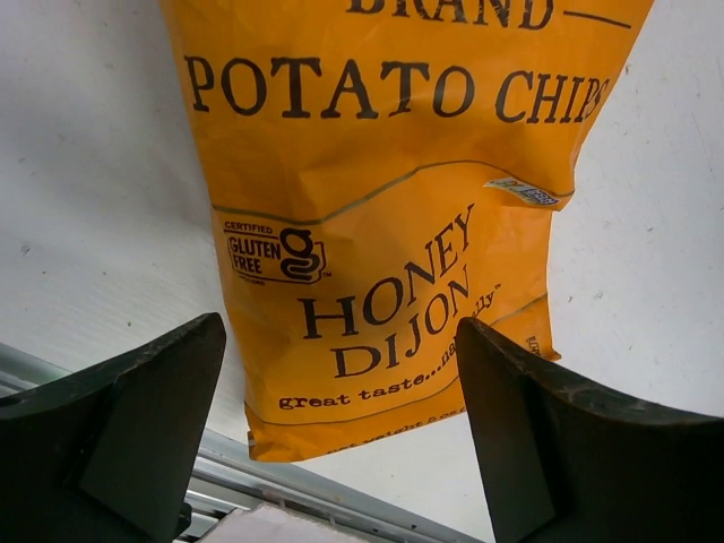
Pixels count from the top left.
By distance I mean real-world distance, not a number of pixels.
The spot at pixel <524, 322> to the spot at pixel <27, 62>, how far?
9 inches or so.
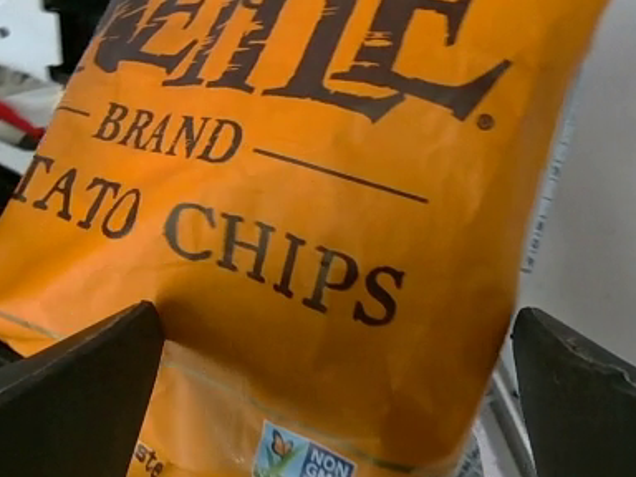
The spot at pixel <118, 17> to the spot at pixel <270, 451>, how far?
5 inches or so.
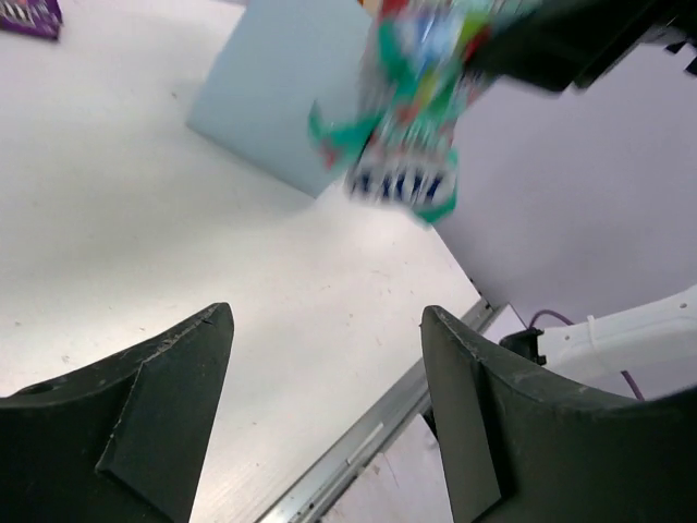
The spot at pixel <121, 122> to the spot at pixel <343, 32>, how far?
11 inches or so.
